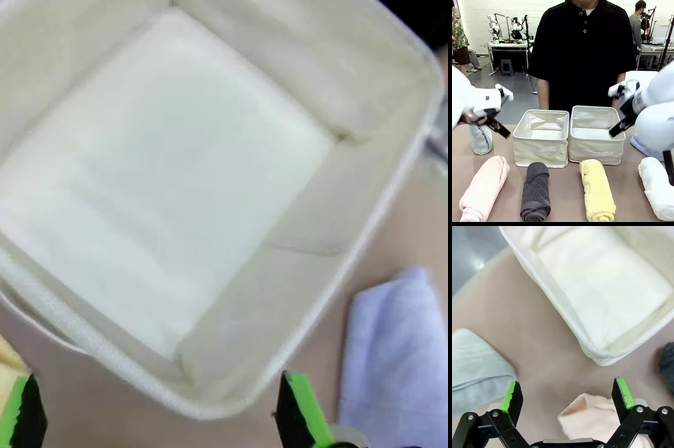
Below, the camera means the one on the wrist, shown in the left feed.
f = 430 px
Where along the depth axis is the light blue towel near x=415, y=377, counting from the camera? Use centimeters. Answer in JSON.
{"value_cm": 26.2}
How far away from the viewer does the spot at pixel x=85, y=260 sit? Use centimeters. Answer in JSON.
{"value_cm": 28.7}
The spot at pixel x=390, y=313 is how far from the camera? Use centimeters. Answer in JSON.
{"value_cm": 31.3}
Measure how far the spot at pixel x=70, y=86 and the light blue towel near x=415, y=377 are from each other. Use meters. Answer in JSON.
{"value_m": 0.329}
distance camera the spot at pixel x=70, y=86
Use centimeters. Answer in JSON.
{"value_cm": 31.0}
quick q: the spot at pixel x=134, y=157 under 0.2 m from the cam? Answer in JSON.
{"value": false}
